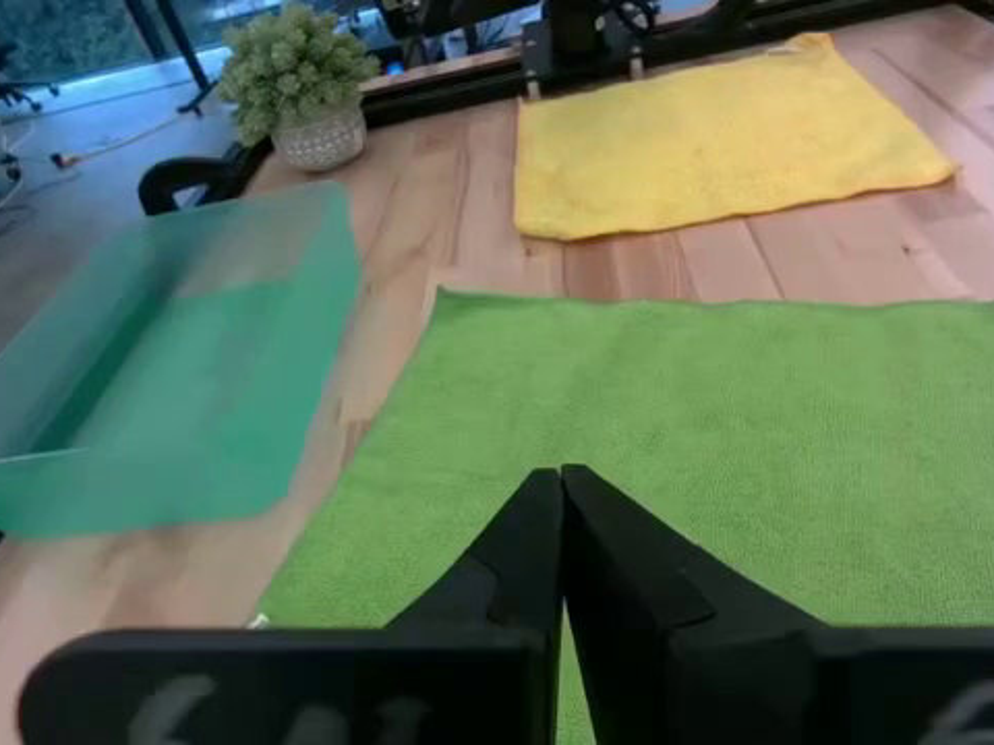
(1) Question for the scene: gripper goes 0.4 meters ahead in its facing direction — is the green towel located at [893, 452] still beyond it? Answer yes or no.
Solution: no
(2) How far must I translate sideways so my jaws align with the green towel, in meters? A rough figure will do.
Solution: right by 0.16 meters
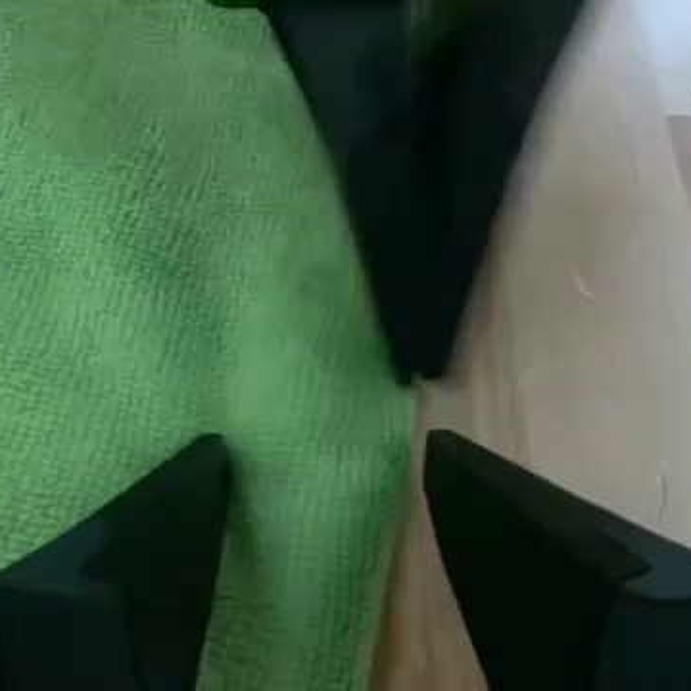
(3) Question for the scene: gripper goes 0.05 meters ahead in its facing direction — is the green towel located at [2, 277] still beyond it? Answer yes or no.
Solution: no
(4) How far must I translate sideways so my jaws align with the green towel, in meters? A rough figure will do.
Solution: left by 0.06 meters
